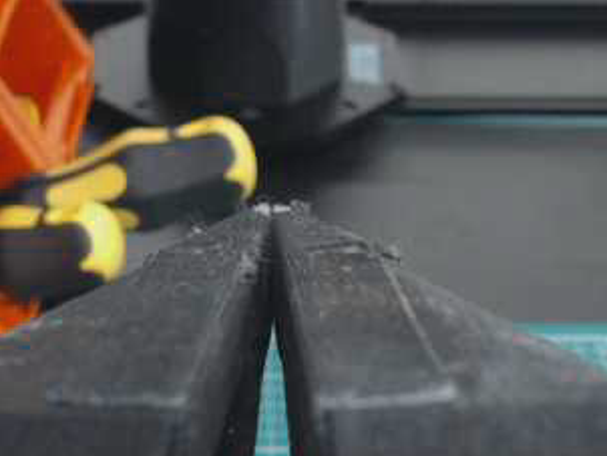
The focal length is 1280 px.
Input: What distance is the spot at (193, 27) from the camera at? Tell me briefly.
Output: 76.5 centimetres or so.
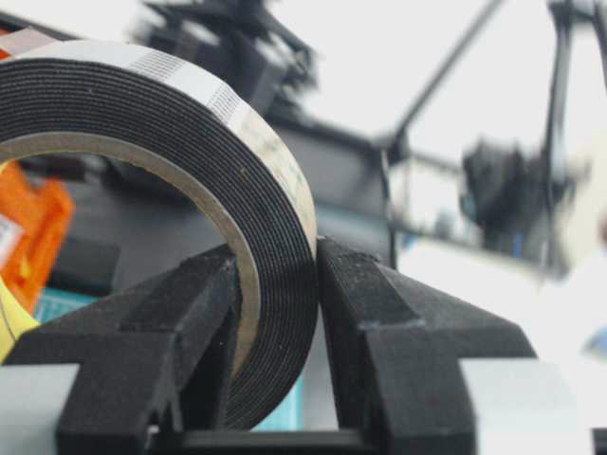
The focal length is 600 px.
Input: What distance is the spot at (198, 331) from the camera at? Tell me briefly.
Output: 10.9 centimetres or so.
